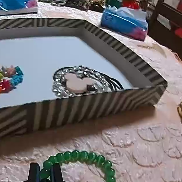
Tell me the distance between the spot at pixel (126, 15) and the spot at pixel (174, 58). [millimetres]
That's roughly 177 millimetres.

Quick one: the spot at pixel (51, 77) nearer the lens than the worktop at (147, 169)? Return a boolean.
false

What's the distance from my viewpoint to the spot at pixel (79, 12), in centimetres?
It's roughly 60.6 centimetres from the lens.

